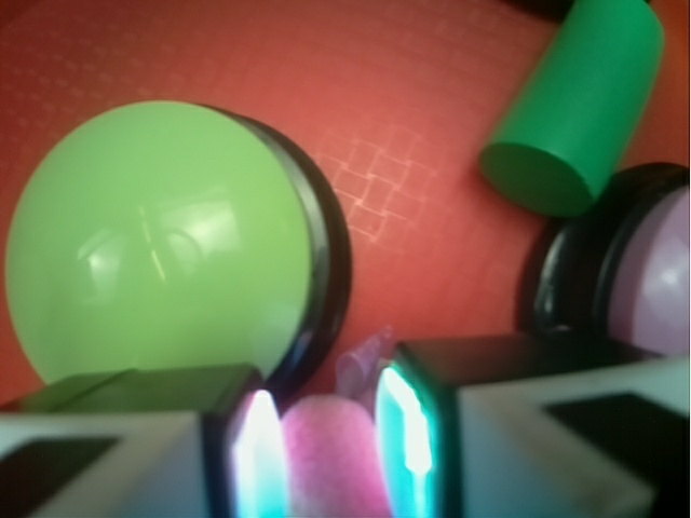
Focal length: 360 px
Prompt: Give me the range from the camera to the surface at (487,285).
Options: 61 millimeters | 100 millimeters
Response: 100 millimeters

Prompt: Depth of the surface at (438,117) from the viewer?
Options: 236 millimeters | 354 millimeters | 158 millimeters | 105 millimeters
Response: 105 millimeters

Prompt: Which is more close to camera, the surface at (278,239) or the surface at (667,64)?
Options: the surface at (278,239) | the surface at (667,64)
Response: the surface at (278,239)

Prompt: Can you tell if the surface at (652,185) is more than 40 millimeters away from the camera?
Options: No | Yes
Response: Yes

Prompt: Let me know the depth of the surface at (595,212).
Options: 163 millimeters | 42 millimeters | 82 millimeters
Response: 82 millimeters

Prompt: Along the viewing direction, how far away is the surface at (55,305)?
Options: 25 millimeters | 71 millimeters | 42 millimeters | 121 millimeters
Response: 71 millimeters

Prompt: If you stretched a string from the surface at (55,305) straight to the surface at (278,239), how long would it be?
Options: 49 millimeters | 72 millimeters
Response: 49 millimeters

